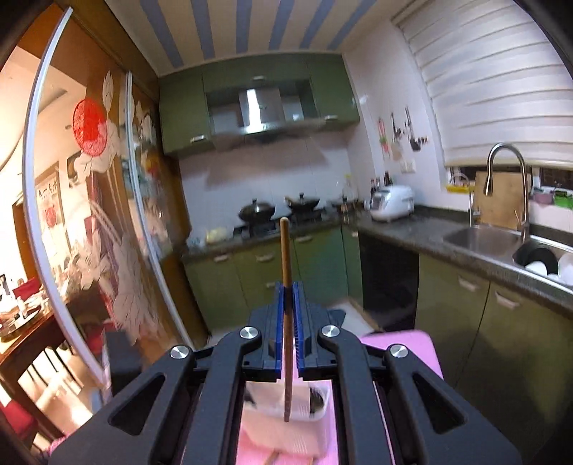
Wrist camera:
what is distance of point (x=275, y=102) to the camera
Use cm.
About 169.0 centimetres.
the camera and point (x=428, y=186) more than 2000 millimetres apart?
no
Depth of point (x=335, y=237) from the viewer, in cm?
It's roughly 173.9 centimetres from the lens.
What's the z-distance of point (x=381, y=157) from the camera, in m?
Approximately 1.760 metres.
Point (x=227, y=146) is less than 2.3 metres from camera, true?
yes
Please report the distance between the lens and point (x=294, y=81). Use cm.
164.3 centimetres from the camera.
